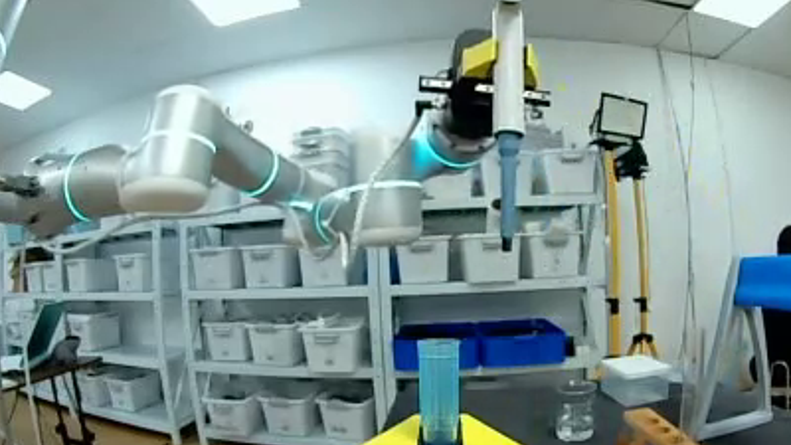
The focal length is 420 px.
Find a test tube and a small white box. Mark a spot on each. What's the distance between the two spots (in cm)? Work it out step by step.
Test tube: pixel (441, 428), depth ≈ 11.1 cm
Small white box: pixel (485, 260), depth ≈ 197.4 cm
Difference in the image plane ≈ 21.6 cm
Depth difference = 197.4 − 11.1 = 186.3 cm
Total distance = √(difference in the image plane² + depth difference²) = √(21.6² + 186.3²) = 187.5 cm
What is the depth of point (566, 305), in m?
2.554
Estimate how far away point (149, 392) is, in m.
2.356
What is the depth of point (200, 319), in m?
2.496
